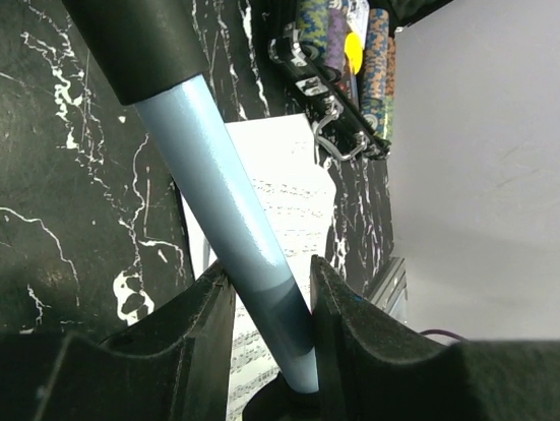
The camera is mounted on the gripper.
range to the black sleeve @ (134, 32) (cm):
8.8
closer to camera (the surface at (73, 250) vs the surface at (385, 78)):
surface at (73, 250)
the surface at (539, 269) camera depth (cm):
65.2
